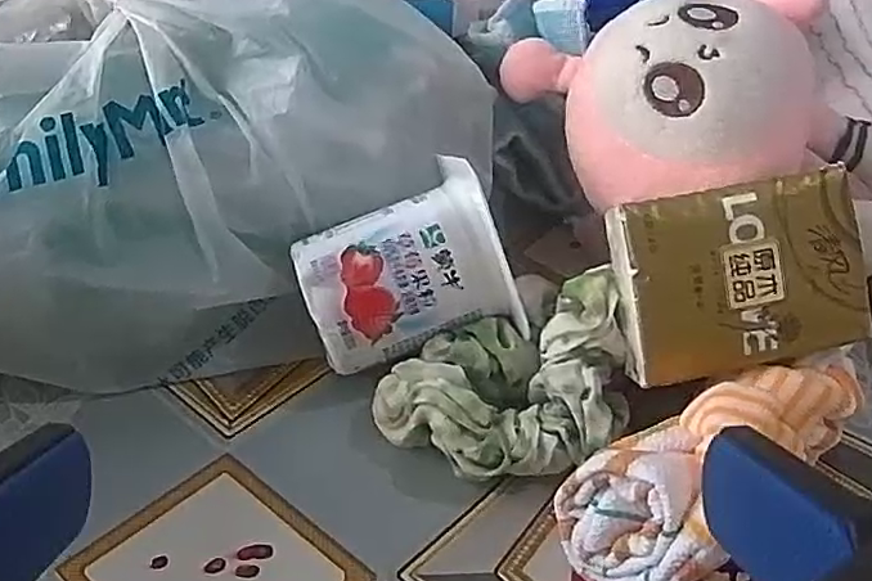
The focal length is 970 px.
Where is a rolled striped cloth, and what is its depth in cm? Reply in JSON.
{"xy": [651, 495], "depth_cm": 25.0}
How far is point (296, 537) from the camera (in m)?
0.290
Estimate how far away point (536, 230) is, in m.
0.416
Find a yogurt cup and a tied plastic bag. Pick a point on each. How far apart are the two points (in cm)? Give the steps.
Yogurt cup: at (407, 283), depth ~ 32.1 cm
Tied plastic bag: at (149, 174), depth ~ 33.1 cm
Difference in the image plane ~ 9.7 cm
Depth difference = 33.1 - 32.1 = 1.0 cm
Distance = sqrt(difference in the image plane**2 + depth difference**2) = sqrt(9.7**2 + 1.0**2) = 9.8 cm
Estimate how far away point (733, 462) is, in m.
0.121
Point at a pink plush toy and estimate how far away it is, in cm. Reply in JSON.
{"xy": [696, 97], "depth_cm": 31.6}
